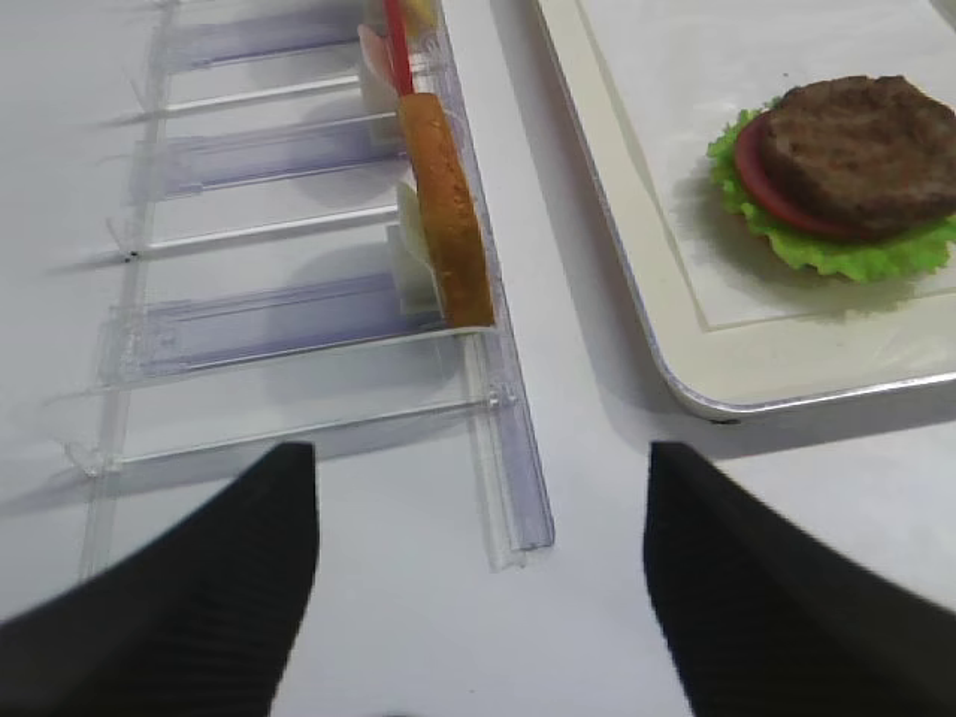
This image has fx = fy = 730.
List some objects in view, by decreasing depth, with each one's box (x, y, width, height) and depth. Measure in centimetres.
- white paper sheet: [581, 0, 375, 327], 42.1 cm
- clear acrylic rack: [40, 0, 514, 566], 35.9 cm
- red tomato slice: [735, 114, 125, 124], 33.6 cm
- brown burger patty: [760, 76, 196, 160], 32.1 cm
- green lettuce leaf: [708, 111, 248, 173], 31.0 cm
- beige tray: [538, 0, 418, 420], 30.9 cm
- bread slice: [399, 93, 95, 234], 25.8 cm

